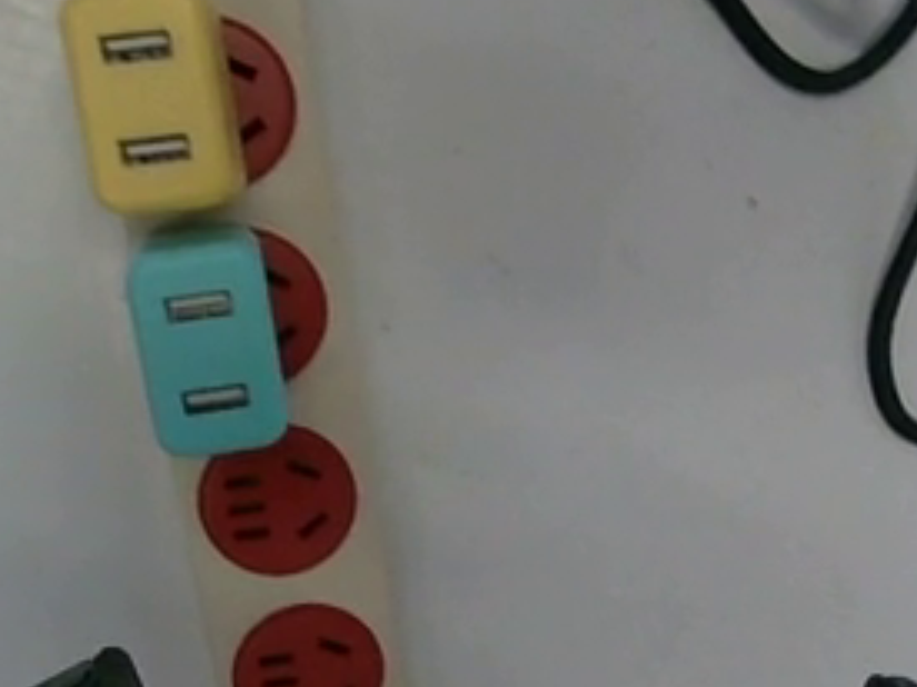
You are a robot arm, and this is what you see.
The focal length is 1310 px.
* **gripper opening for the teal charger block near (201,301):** 2.6 centimetres
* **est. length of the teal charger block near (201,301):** 4.3 centimetres
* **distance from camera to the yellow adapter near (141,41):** 23.3 centimetres
